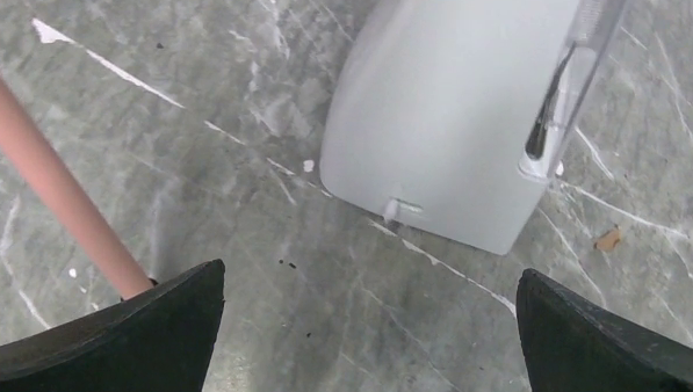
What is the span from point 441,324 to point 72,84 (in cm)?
23.6

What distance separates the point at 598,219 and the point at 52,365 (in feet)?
0.884

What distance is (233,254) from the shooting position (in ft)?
0.856

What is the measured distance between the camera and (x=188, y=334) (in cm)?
12.6

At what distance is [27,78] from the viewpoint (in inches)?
11.23

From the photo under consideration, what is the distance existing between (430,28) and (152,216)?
6.69 inches

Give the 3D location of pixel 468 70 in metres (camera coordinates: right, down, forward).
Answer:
(0.045, -0.046, 0.183)

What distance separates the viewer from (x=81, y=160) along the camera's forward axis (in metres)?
0.273

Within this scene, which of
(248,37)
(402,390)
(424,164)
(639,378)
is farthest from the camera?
(248,37)

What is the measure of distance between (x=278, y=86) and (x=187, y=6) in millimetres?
73

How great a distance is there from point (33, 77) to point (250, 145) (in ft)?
0.400

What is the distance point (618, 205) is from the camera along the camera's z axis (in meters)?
0.274

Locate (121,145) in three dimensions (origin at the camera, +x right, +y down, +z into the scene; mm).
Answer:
(-118, -26, 276)

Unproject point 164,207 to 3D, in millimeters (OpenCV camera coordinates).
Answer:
(-93, 6, 267)

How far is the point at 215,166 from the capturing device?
274 millimetres

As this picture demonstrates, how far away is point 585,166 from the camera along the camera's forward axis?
0.281m

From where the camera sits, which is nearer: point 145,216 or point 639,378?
point 639,378

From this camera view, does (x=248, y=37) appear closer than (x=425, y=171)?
No

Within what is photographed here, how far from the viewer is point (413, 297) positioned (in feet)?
0.842

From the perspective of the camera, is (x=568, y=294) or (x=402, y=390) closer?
(x=568, y=294)

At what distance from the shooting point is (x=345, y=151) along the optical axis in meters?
0.229

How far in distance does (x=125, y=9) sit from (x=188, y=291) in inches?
9.16

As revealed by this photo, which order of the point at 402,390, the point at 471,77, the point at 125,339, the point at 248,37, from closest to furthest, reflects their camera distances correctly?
the point at 125,339
the point at 471,77
the point at 402,390
the point at 248,37
